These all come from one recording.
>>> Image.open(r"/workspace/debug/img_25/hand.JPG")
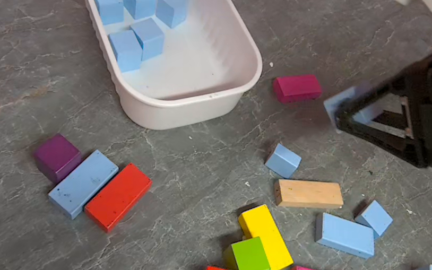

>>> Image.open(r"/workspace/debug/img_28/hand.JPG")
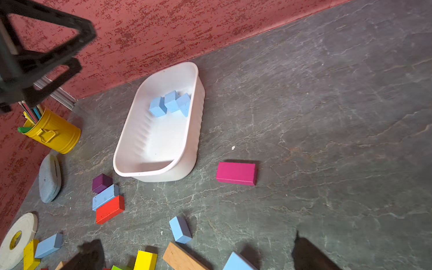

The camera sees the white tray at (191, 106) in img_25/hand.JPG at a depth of 35.4 cm.
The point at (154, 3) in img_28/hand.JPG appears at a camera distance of 45.2 cm.
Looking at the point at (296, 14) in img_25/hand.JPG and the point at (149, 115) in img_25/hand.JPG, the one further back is the point at (296, 14) in img_25/hand.JPG.
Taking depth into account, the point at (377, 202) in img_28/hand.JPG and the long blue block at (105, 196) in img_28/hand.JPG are 44.5 cm apart.
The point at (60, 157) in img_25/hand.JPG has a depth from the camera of 32.2 cm.
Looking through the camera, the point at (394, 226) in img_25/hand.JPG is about 41.7 cm away.
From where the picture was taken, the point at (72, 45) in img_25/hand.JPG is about 42.6 cm away.
